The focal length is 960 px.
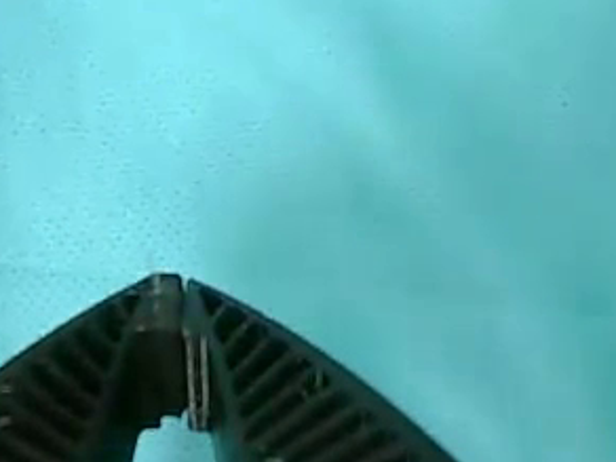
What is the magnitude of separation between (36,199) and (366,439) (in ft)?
0.240

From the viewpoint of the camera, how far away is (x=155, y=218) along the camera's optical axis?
0.495ft

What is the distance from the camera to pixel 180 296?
12.7 centimetres

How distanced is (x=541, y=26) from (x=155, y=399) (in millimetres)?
84

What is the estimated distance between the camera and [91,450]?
0.098 metres

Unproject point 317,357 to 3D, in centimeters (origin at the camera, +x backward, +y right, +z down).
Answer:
(-11.3, 0.1, 1.5)

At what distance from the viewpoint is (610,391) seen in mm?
160

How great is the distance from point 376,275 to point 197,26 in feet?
0.160

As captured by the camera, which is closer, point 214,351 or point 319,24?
point 214,351

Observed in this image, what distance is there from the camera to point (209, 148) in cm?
15.1

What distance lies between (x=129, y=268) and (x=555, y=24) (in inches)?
3.06

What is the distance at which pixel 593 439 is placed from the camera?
0.526ft

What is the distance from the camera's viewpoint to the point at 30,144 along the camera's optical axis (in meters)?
0.148

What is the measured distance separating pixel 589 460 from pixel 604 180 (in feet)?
0.145

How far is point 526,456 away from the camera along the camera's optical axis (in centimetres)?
15.9

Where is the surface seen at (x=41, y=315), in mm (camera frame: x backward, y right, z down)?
(-150, -42, 13)

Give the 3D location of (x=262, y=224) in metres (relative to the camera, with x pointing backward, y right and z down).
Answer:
(-0.153, -0.007, -0.001)

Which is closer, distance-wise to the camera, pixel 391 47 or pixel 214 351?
pixel 214 351

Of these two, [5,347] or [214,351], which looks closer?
[214,351]

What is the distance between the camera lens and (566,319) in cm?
15.9

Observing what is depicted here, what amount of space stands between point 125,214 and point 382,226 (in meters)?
0.041
